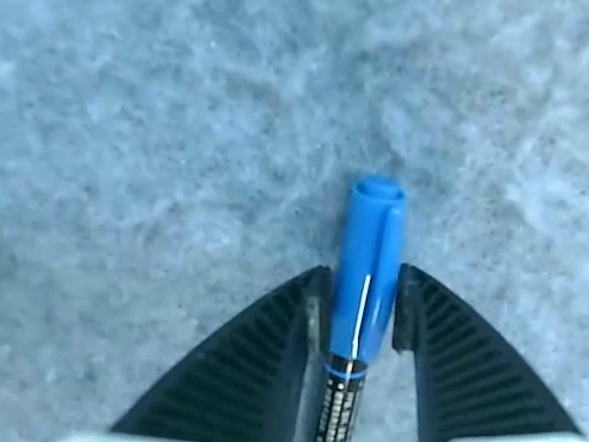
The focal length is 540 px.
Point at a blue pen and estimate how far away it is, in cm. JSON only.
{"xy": [366, 249], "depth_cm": 11.4}
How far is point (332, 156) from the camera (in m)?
0.118
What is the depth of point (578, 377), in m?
0.135
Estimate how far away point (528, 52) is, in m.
0.110
